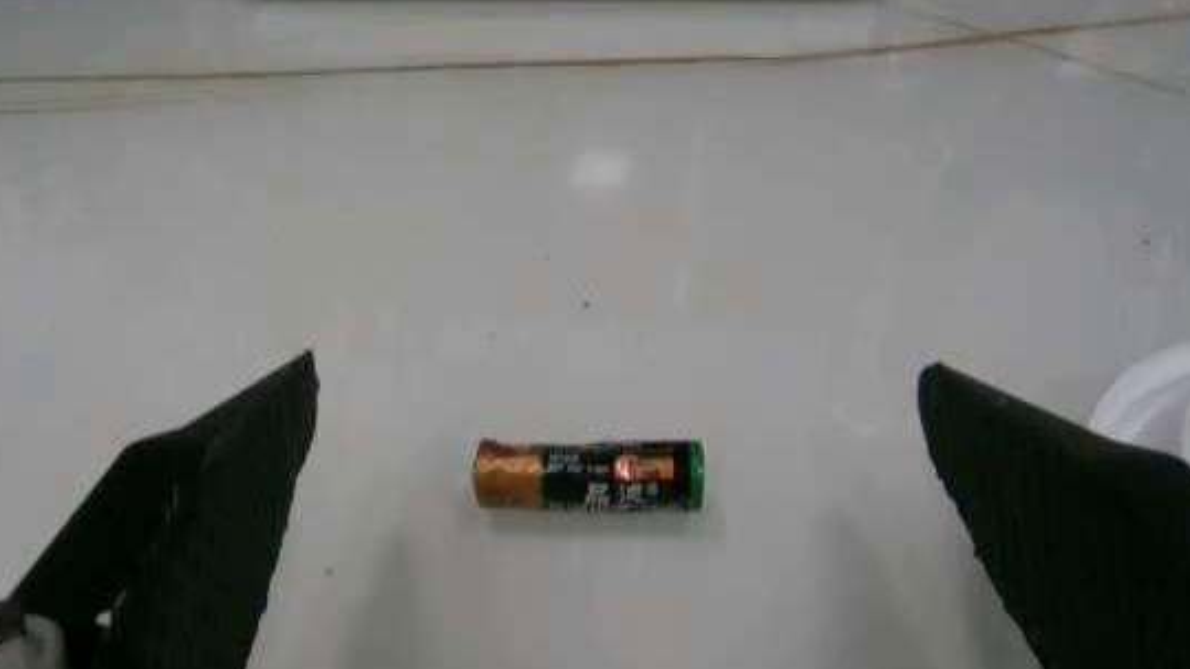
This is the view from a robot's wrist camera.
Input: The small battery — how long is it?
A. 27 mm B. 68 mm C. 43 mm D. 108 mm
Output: C.
